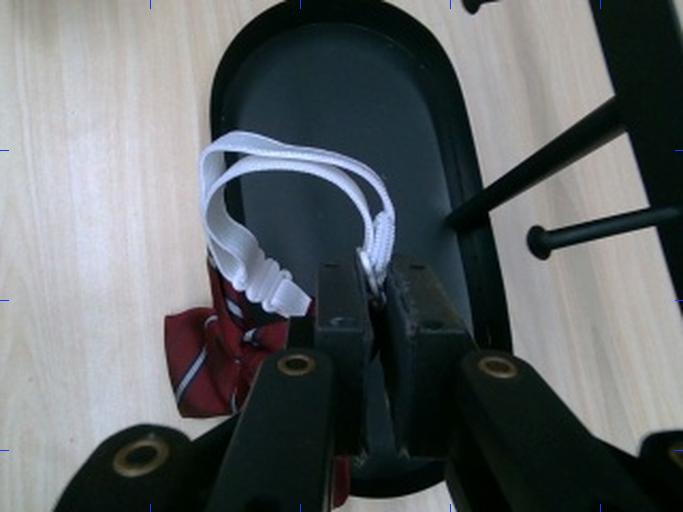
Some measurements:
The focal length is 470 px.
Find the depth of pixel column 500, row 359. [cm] Looks like 7.2cm.
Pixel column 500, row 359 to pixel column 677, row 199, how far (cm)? I get 8.6cm.
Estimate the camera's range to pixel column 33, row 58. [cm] It's 29.2cm away.
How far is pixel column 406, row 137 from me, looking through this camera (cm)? About 30.9cm from the camera.
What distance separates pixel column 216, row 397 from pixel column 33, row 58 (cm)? I get 24.8cm.
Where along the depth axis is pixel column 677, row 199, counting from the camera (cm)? It's roughly 12.2cm from the lens.
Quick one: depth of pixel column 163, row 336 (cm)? Roughly 27.3cm from the viewpoint.
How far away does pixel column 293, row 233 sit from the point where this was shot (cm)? 29.0cm, roughly.
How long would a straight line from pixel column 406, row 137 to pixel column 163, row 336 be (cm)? It's about 19.9cm.
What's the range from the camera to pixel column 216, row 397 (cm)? About 25.3cm.
